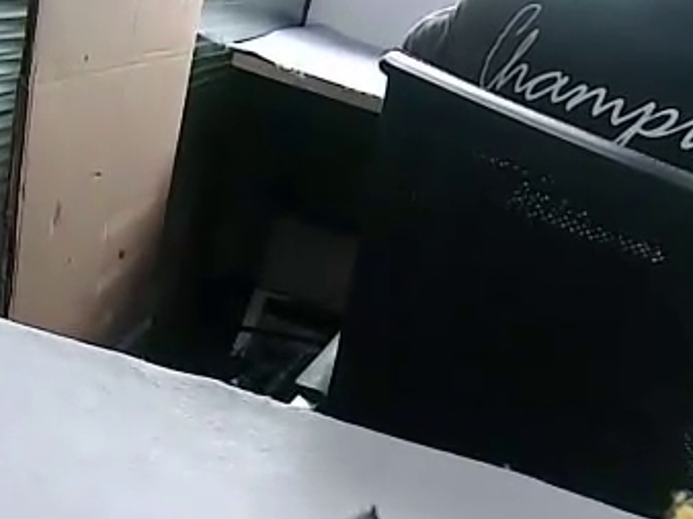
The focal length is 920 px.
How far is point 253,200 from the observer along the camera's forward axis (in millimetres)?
2120

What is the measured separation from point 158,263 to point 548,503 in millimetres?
1184

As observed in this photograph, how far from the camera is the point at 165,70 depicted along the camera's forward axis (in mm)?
1364

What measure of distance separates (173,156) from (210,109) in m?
0.180

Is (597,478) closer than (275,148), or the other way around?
(597,478)

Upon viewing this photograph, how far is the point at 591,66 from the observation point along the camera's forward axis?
0.822m

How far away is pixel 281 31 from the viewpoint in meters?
1.960

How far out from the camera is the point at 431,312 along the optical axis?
1.911 ft

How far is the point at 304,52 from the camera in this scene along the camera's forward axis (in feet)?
5.908

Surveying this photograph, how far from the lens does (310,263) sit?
2152mm

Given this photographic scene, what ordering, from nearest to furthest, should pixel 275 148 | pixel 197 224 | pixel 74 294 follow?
pixel 74 294 < pixel 197 224 < pixel 275 148

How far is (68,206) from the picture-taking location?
1.173m

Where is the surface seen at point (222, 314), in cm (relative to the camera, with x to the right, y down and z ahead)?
(-27.8, 12.7, 213.5)

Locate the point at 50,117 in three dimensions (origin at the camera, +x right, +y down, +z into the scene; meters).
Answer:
(-0.317, -0.150, 1.069)

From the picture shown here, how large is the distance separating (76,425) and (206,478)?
68mm

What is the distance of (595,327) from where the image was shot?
53.3 cm

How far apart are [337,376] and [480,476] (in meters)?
0.212

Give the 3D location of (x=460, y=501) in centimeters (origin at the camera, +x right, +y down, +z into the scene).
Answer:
(5.8, 12.4, 46.2)

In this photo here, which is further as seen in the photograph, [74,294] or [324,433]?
[74,294]

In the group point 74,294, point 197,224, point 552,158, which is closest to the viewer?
point 552,158

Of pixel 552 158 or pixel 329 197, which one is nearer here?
pixel 552 158

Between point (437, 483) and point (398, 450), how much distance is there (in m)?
0.032

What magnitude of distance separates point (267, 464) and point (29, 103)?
2.241 feet
